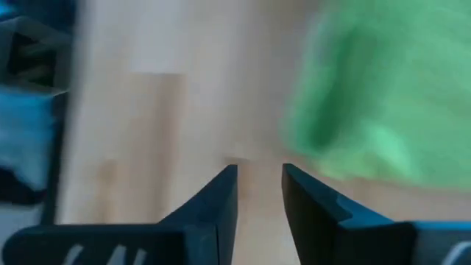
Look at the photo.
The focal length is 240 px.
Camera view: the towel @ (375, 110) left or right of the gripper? right
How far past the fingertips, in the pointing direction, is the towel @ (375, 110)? 38 millimeters
